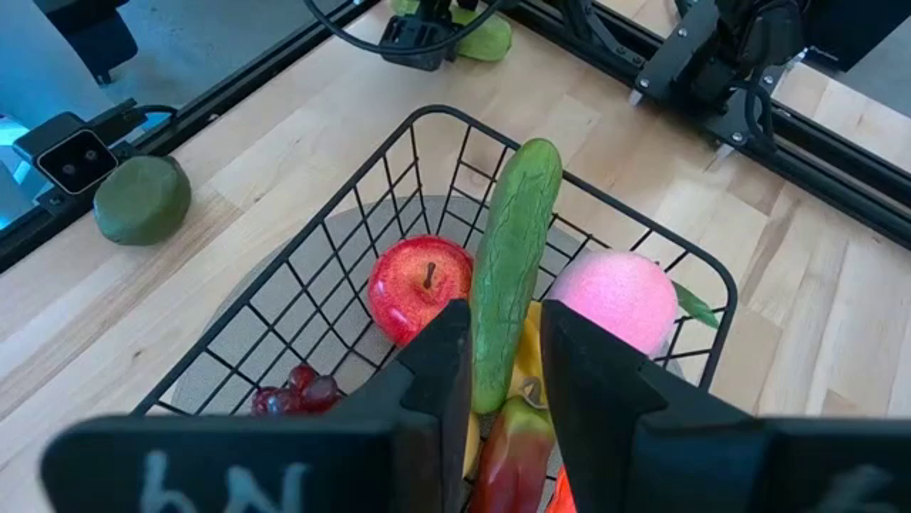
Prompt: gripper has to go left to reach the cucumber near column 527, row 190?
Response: no

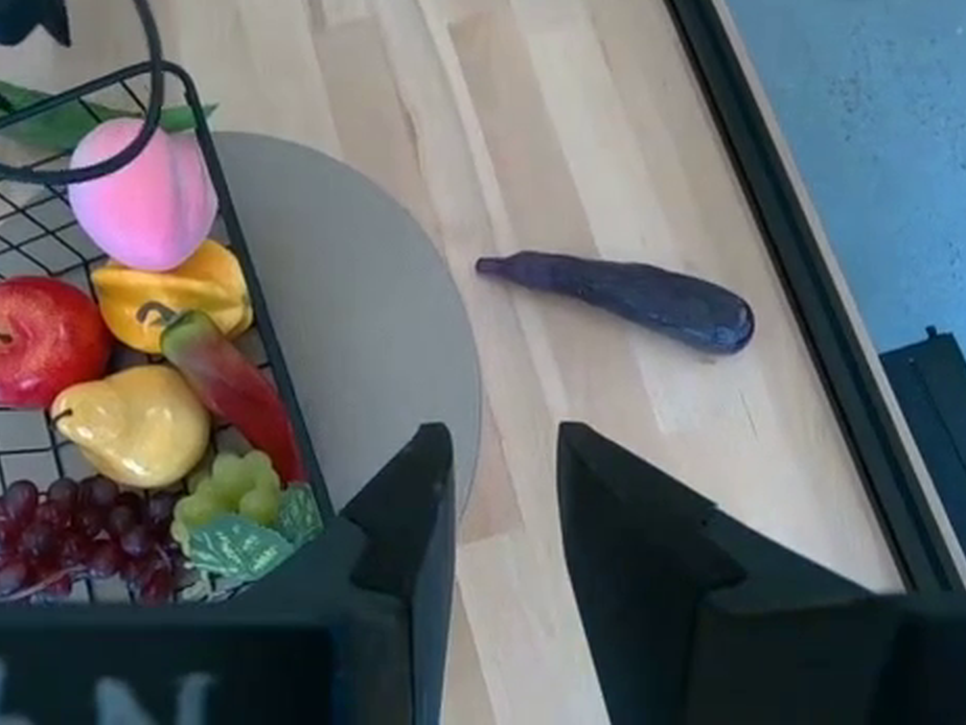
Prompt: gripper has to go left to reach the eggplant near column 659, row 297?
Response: no

